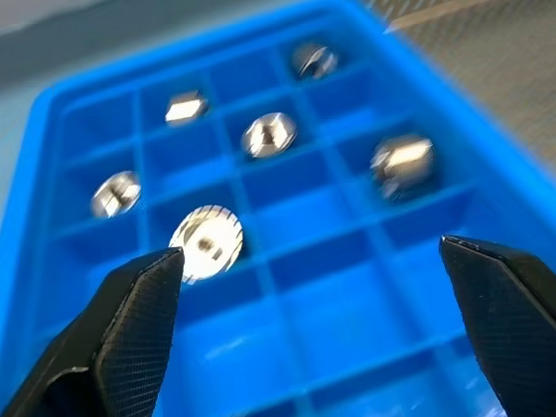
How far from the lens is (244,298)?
0.198 meters

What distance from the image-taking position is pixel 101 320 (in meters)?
0.066

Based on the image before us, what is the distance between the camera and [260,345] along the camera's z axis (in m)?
0.190

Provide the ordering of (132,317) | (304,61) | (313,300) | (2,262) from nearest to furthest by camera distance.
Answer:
(132,317) < (2,262) < (313,300) < (304,61)

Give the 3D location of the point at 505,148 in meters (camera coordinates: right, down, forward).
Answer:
(0.095, -0.025, 0.162)

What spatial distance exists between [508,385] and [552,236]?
0.275ft

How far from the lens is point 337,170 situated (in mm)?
215

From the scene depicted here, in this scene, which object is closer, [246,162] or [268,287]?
[268,287]

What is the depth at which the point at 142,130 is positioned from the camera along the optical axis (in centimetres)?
24.5

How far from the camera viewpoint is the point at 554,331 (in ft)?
0.210

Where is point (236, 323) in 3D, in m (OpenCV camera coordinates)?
(-0.020, 0.058, 0.198)

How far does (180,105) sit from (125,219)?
3.36 inches

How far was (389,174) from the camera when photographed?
0.205 meters

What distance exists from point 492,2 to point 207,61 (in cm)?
27.4

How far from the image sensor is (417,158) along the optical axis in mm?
201

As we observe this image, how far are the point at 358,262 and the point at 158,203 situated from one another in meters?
0.111

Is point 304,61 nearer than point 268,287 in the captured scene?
No

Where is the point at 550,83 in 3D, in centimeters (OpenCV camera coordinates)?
(19.4, -8.9, 27.6)

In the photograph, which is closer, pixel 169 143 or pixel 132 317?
pixel 132 317

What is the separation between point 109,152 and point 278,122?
102 millimetres

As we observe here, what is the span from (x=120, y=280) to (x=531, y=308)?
2.96 inches

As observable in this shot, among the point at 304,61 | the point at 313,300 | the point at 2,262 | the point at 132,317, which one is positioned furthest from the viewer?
the point at 304,61

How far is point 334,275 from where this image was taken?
0.204 m
